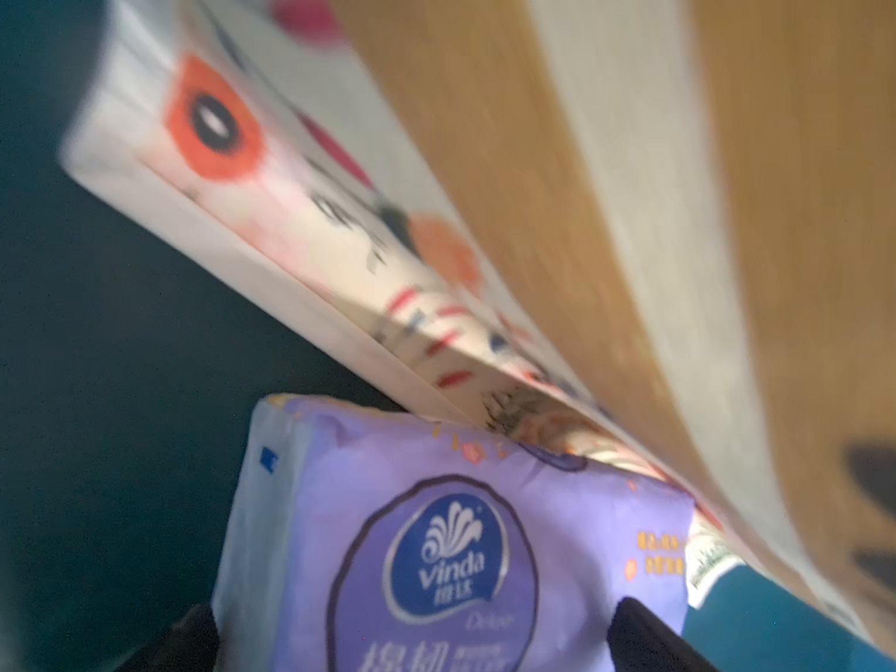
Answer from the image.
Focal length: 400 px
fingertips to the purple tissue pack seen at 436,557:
0.022 meters
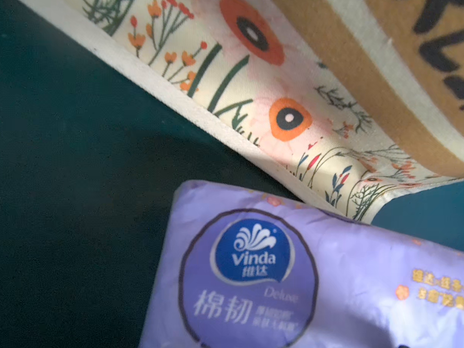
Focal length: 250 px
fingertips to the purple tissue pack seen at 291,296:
0.026 meters
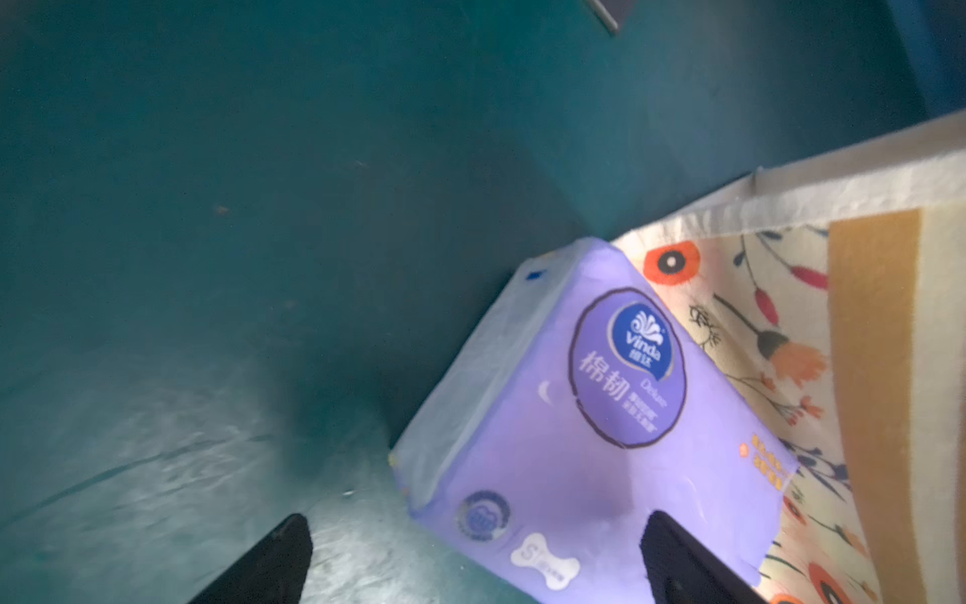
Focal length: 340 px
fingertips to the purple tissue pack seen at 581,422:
0.036 meters
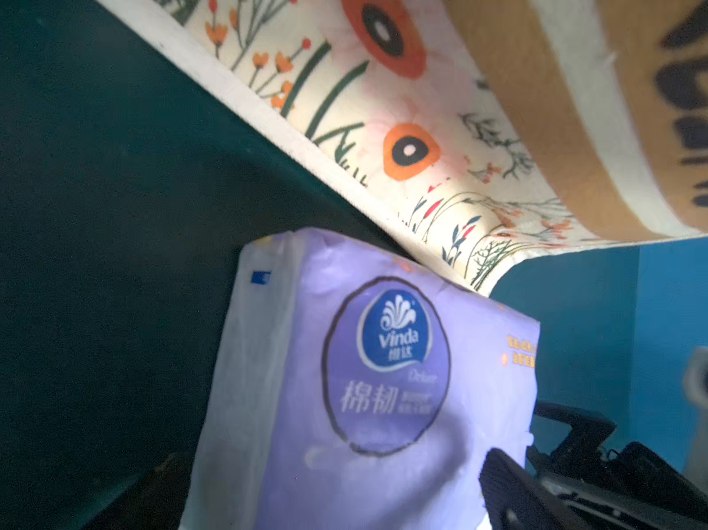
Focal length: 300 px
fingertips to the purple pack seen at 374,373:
0.029 meters
